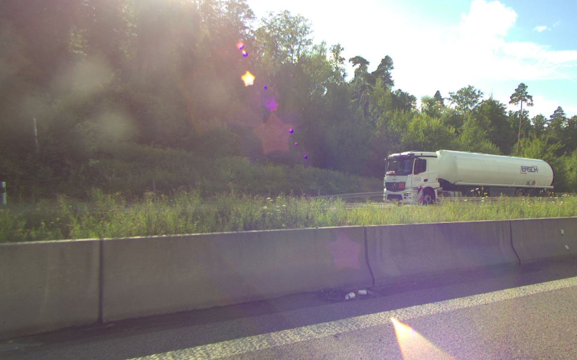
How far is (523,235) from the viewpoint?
24.5 feet

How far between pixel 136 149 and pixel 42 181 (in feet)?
23.7

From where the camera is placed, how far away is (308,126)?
48.8m

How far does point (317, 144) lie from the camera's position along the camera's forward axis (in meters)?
56.9

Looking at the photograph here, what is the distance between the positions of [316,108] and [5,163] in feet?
115

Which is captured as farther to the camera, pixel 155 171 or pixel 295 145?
pixel 295 145

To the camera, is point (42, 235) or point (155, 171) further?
point (155, 171)

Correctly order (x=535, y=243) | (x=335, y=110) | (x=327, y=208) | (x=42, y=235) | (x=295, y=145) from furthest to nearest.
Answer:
(x=335, y=110) → (x=295, y=145) → (x=535, y=243) → (x=327, y=208) → (x=42, y=235)

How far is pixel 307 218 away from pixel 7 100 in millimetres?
24826

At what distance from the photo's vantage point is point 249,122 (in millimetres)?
43167

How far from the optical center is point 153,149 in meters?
30.8

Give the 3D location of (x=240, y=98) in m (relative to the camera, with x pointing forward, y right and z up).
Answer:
(49.59, -5.92, 9.90)

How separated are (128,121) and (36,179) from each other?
1259 centimetres

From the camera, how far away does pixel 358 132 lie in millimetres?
51485

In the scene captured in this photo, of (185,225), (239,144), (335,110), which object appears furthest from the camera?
(335,110)

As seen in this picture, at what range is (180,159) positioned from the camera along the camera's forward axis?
1116 inches

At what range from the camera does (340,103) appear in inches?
2021

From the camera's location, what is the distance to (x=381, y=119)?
5773 cm

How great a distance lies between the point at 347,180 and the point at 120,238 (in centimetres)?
3090

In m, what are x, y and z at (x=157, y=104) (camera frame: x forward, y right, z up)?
(36.59, -11.83, 6.65)

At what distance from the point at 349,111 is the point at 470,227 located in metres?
47.3

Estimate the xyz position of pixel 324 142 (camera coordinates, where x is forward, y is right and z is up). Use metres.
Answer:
(47.56, 4.50, 4.47)

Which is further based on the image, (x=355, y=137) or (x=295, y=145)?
(x=355, y=137)
